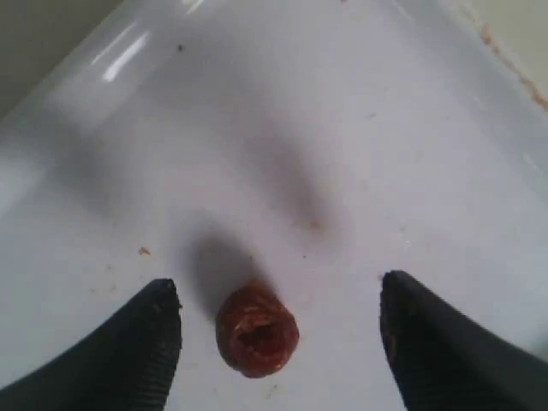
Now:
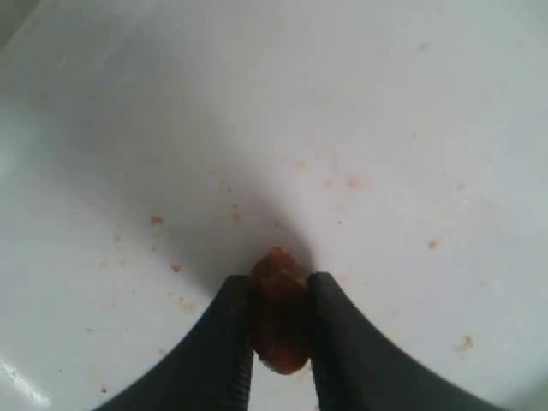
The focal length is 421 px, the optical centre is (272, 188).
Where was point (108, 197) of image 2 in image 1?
[105, 232]
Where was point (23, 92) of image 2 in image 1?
[38, 141]
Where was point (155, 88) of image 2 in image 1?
[152, 142]
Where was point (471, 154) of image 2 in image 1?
[408, 204]
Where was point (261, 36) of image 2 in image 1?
[242, 104]
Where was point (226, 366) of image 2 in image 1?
on the gripper
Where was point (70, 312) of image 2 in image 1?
[63, 334]
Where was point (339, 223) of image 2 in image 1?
[302, 258]
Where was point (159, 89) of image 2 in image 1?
[155, 143]
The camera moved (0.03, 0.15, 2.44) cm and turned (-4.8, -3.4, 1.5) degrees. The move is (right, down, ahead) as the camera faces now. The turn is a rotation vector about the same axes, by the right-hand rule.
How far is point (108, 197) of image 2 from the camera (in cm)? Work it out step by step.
In image 1: (105, 232)
Lens distortion: small
With the camera's turn undone = (105, 232) rotated by (4.8, 3.4, -1.5) degrees = (135, 200)
Parallax in x = 135 - 108 = 27 px
Pixels from centre = 135 - 272 = -137 px
Depth = (focal length · move right - pixels from centre · move ahead) / parallax = (421 · 0.03 - (-137) · 2.44) / 27 = (12.63 - (-334.28)) / 27 = 346.91 / 27 = 12.8 cm
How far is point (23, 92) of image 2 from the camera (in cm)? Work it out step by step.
In image 1: (38, 141)
Lens distortion: small
With the camera's turn undone = (38, 141) rotated by (4.8, 3.4, -1.5) degrees = (66, 113)
Parallax in x = 66 - 23 = 43 px
Pixels from centre = 66 - 272 = -206 px
Depth = (focal length · move right - pixels from centre · move ahead) / parallax = (421 · 0.03 - (-206) · 2.44) / 43 = (12.63 - (-502.64)) / 43 = 515.27 / 43 = 12.0 cm
